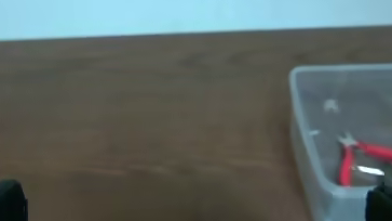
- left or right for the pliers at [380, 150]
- Right
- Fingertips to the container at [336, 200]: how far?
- About 267 millimetres
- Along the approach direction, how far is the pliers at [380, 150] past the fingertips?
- About 269 millimetres
